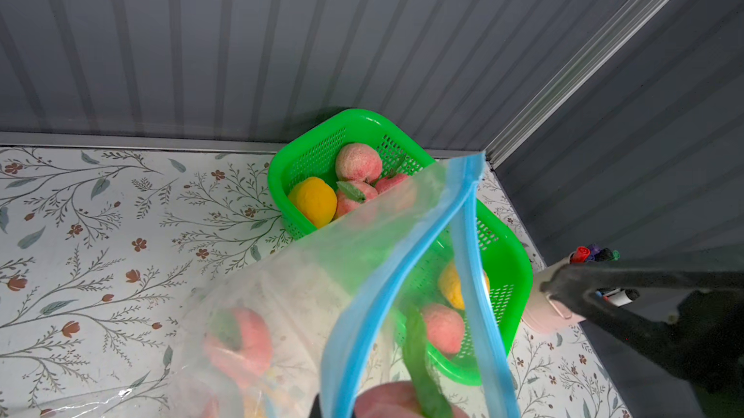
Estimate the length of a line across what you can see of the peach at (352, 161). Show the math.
True span ~ 7.3 cm
Opposite edges: (336, 161), (382, 163)
Span in the image = sqrt((382 - 336)**2 + (163 - 161)**2) = 46 px
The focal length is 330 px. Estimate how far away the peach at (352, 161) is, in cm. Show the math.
Distance from the camera = focal length * true span / span in the image = 330 * 7.3 / 46 = 52.4 cm
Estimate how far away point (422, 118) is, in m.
0.644
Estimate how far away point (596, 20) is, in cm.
56.6
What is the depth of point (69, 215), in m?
0.393
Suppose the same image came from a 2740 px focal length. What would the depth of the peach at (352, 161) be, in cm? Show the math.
Distance from the camera = focal length * true span / span in the image = 2740 * 7.3 / 46 = 434.8 cm
